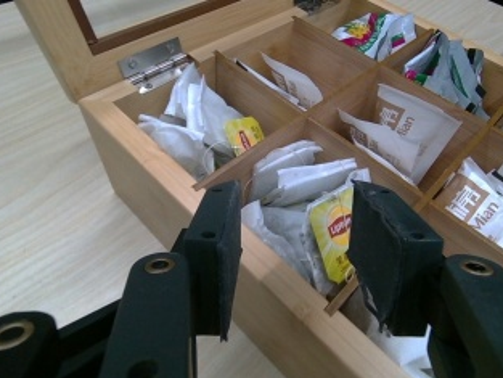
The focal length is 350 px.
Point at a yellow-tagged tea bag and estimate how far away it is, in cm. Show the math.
Position in the image: (333, 235)
Edge pixels: (328, 278), (330, 193)
Span in pixels = sqrt((330 - 328)**2 + (278 - 193)**2) = 85 px
Actual span ~ 3.3 cm
Depth = focal length * actual span / span in pixels = 350 * 3.3 / 85 = 13.6 cm
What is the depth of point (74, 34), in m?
0.161
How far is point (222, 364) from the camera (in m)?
0.173
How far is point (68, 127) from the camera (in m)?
0.259
